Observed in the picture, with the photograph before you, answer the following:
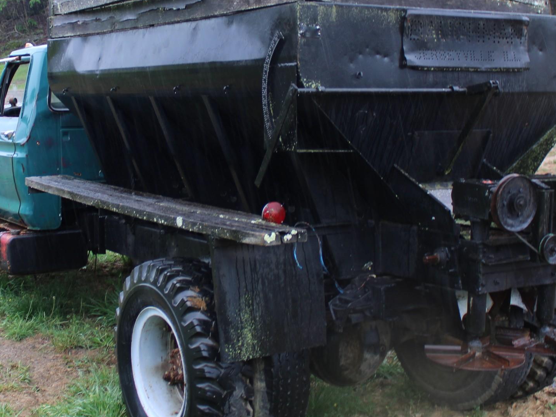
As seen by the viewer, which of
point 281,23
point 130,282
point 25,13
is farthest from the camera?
point 25,13

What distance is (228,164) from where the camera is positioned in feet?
13.5

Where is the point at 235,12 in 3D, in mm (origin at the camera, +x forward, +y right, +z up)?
(3671, -199, 914)

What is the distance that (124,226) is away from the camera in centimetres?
501

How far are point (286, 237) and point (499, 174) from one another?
1.60 metres

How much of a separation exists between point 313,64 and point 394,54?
47 cm

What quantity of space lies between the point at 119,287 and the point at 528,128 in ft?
12.8

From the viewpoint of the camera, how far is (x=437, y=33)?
12.4 feet

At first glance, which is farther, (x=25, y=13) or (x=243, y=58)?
(x=25, y=13)

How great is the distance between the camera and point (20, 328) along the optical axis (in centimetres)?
575

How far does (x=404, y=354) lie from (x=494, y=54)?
181 cm

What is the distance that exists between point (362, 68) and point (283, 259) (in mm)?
904

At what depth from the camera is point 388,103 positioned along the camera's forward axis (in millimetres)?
3604

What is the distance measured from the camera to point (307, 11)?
131 inches

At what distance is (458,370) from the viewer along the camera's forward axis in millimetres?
4548

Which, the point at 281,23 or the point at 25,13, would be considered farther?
the point at 25,13

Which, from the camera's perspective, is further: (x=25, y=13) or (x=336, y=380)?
(x=25, y=13)

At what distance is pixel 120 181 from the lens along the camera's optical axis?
5296 millimetres

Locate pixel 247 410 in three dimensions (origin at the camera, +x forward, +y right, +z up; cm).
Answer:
(367, -14, -90)

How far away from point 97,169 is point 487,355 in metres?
3.29

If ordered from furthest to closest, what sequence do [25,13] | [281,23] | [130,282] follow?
[25,13], [130,282], [281,23]

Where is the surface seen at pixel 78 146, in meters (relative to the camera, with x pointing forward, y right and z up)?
(5.81, -1.48, 0.46)

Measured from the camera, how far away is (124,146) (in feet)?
16.5
